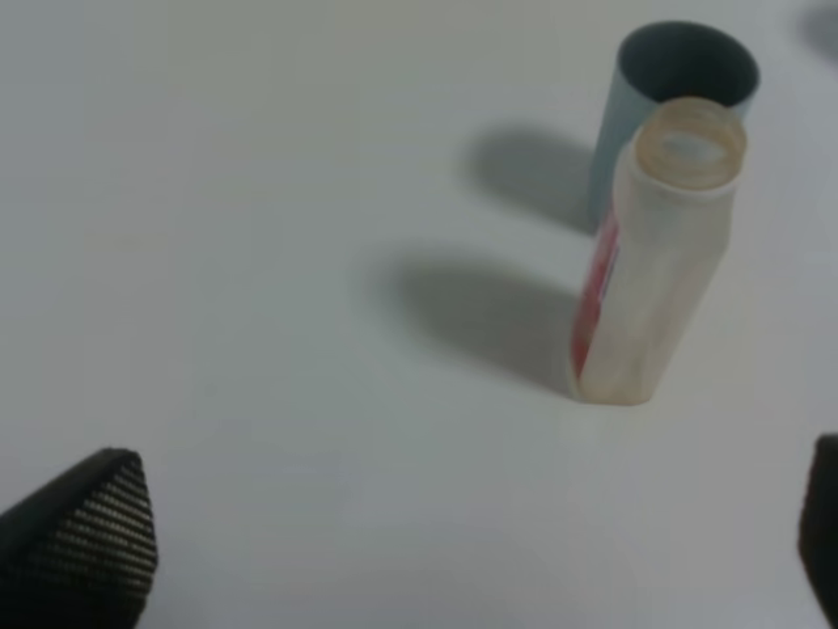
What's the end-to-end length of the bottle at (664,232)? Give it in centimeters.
Approximately 14.7 centimeters.
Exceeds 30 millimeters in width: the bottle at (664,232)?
Yes.
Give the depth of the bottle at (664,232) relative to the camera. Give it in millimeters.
The bottle at (664,232) sits about 309 millimeters away.
